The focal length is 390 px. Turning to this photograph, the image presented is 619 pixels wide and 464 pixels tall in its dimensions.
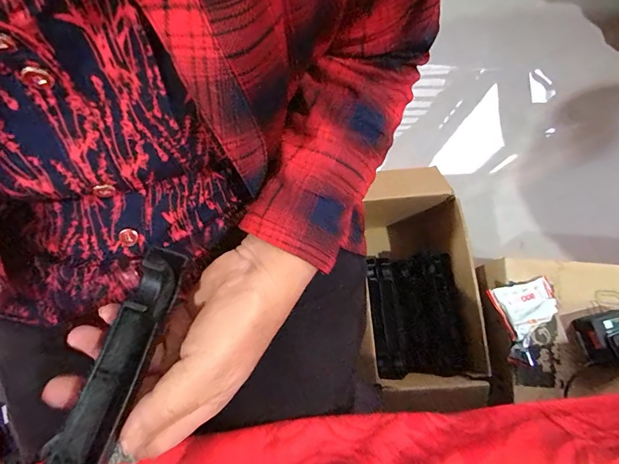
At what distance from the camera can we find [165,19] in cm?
15.2

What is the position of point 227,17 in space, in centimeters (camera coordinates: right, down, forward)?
(-3.4, -8.8, 15.3)

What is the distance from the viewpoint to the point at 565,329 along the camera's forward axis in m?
0.659

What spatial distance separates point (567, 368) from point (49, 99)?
0.760 meters

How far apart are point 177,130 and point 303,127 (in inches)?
3.92

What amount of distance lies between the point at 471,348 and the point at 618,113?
90.0 cm

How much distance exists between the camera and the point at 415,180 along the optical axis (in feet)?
2.361

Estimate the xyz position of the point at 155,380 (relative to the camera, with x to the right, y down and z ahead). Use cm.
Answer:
(-9.6, 9.2, 24.8)

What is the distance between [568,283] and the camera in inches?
26.67

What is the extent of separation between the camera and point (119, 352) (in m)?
0.242

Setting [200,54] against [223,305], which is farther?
[223,305]

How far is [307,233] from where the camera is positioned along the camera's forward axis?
0.799 ft

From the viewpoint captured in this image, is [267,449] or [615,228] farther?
[615,228]

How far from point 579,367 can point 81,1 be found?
0.779 m

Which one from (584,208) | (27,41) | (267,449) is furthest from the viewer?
(584,208)

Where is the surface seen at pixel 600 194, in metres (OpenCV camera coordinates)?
(0.843, -0.112, 1.144)

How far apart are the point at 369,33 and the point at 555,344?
630mm

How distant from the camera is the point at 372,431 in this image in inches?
13.60

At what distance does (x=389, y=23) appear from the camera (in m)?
0.241

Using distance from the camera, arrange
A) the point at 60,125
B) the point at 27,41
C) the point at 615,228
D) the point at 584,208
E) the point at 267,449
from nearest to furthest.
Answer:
the point at 27,41, the point at 60,125, the point at 267,449, the point at 615,228, the point at 584,208

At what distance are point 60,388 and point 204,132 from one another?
6.44 inches

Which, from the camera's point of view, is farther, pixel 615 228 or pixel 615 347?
pixel 615 228

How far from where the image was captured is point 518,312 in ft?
2.065
